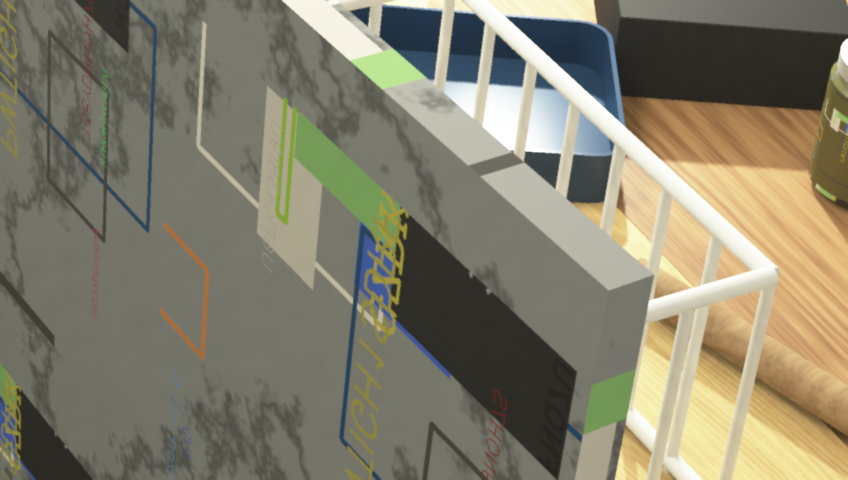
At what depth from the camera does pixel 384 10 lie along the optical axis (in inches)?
66.65

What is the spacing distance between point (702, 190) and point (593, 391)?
2.549 feet

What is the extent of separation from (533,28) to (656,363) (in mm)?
340

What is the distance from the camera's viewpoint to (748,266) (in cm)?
125.3

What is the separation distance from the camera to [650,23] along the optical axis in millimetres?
1661

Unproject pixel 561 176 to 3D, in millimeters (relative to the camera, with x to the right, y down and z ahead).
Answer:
(80, -37, 1399)

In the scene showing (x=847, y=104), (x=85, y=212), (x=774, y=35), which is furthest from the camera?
(x=774, y=35)

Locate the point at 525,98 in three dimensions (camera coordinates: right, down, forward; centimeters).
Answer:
(5.9, -8.3, 141.5)

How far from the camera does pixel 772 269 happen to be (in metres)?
1.242

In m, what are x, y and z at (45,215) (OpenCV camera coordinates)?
(-0.191, -0.012, 1.221)

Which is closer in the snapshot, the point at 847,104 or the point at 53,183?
the point at 53,183

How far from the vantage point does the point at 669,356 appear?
1.461 m

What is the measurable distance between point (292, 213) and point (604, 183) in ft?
1.987

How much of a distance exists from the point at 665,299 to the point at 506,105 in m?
0.475

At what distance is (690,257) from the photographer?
1546mm

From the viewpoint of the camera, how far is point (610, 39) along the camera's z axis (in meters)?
1.685

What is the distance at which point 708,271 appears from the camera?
4.233ft

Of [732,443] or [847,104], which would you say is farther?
[847,104]

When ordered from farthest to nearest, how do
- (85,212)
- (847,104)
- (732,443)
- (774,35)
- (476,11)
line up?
(774,35), (847,104), (476,11), (732,443), (85,212)

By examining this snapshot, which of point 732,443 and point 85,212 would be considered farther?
point 732,443

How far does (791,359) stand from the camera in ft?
4.684

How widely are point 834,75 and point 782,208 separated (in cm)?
9.4

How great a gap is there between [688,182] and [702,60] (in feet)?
0.356
